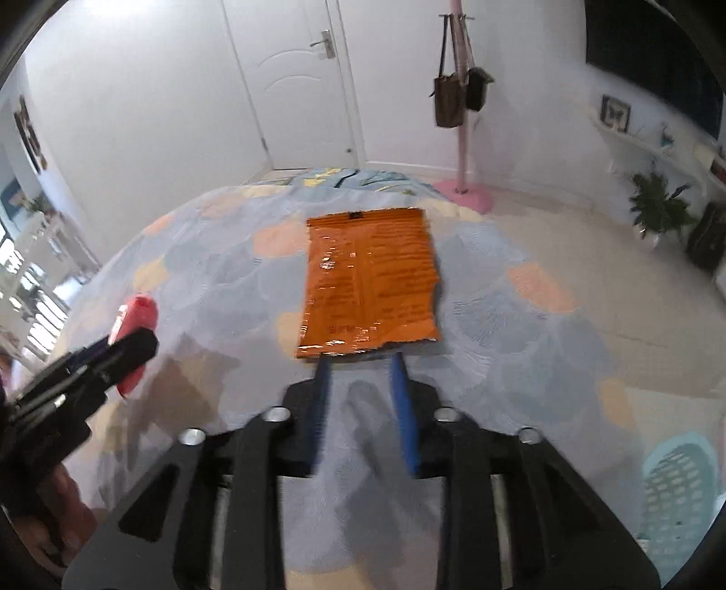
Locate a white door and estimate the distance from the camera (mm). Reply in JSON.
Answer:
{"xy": [295, 91], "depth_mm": 1421}

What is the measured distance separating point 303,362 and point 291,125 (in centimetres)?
200.3

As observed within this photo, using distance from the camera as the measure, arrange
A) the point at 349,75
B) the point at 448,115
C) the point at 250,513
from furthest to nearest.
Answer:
the point at 349,75, the point at 448,115, the point at 250,513

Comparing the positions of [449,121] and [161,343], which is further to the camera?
[449,121]

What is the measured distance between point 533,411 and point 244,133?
88.38 inches

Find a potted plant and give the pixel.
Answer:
[658, 209]

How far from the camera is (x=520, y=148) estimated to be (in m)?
1.20

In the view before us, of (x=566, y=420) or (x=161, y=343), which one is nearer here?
(x=566, y=420)

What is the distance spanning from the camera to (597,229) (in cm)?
113.2

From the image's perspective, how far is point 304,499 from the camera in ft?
0.34

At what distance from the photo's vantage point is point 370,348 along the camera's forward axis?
5.59 inches

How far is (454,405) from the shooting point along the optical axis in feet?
0.40

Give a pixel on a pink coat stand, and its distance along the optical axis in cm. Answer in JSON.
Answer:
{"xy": [463, 182], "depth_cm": 134.3}

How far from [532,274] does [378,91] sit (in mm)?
1594

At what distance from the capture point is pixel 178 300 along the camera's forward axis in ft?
0.61

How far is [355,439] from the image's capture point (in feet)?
0.39

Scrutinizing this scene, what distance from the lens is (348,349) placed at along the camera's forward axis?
0.14 meters

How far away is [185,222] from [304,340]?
21.5 cm

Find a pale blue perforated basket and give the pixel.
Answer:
(676, 477)

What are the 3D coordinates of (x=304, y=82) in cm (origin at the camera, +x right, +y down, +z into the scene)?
(-36.3, -133.5, 135.1)

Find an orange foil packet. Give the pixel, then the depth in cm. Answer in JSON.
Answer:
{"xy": [370, 282], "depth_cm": 16.2}

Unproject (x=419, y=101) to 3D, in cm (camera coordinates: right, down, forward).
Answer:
(31.2, -105.2, 123.4)
